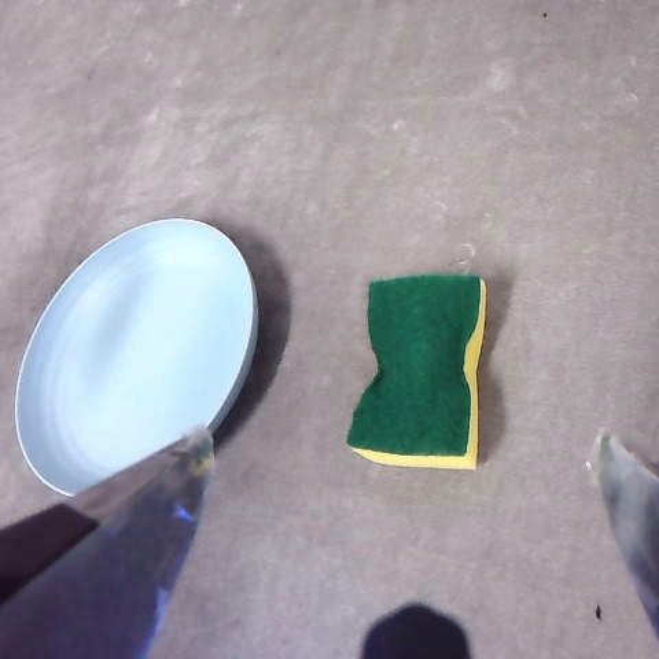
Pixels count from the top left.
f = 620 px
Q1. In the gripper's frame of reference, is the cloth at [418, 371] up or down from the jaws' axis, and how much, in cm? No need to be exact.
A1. You'd move 7 cm down.

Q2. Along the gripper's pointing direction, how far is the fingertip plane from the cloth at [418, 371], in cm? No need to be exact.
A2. About 18 cm along the axis.

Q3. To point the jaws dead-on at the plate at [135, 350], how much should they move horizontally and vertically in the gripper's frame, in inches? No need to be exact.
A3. Move 8 in left and 4 in down.

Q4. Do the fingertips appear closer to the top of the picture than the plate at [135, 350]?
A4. No.

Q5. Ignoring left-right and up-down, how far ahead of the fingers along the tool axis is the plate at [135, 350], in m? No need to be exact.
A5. Approximately 0.29 m.

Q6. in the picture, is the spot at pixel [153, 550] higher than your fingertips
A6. No.

